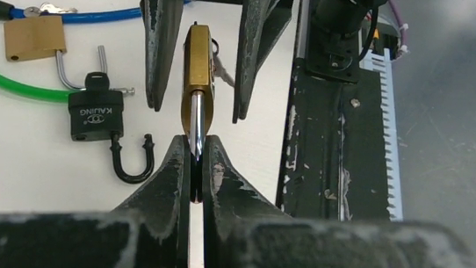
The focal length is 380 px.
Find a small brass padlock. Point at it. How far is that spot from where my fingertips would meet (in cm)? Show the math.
Where the fingertips would meet: pixel (198, 142), depth ~ 14.9 cm
Small brass padlock: pixel (33, 33), depth ~ 44.7 cm
Forward = object depth - fingertip depth = 44.7 - 14.9 = 29.8 cm
Right of the fingertips ~ -19.9 cm
Down from the fingertips ~ -9.0 cm
Straight-line distance = sqrt(forward**2 + right**2 + down**2) = sqrt(29.8**2 + (-19.9)**2 + (-9.0)**2) = 36.9 cm
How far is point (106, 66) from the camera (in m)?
0.449
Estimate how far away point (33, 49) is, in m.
0.439
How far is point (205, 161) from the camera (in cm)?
11.2
